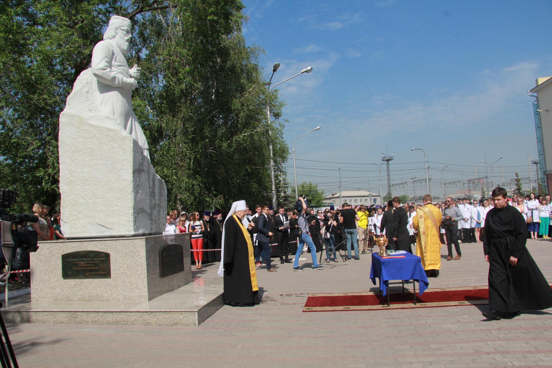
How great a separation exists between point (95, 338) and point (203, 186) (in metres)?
13.3

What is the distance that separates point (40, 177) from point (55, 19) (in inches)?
277

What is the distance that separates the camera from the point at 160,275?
6.58 meters

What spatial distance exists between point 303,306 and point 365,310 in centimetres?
106

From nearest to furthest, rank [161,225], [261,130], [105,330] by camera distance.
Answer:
[105,330], [161,225], [261,130]

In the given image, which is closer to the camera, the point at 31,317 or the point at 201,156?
the point at 31,317

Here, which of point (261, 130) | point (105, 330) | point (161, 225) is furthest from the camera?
point (261, 130)

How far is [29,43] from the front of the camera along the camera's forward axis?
16844mm

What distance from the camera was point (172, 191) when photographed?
17.5 meters

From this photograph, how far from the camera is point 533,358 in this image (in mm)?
4047

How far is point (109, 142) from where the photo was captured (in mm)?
6473

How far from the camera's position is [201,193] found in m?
18.2

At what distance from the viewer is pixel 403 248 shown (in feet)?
32.3

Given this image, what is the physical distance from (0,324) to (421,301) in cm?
600

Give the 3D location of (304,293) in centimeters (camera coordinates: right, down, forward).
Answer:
(57, 217, 794)

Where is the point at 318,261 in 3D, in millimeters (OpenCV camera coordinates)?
(1491, 2747, 14219)

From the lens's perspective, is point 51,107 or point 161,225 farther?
point 51,107

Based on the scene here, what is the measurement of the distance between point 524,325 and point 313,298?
3365 millimetres

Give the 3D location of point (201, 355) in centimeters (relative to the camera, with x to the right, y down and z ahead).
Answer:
(-84, 193, 451)

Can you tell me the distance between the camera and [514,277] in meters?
5.70

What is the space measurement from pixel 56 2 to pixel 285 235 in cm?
1447

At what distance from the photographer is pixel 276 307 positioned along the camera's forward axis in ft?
22.3

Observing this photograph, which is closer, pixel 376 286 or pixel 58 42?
pixel 376 286
